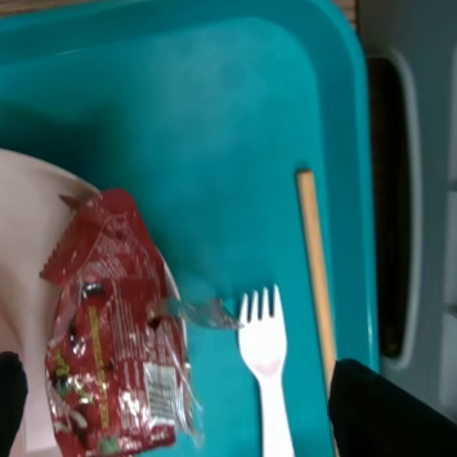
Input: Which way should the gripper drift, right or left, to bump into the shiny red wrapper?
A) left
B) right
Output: A
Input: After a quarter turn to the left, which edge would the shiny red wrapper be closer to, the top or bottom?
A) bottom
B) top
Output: A
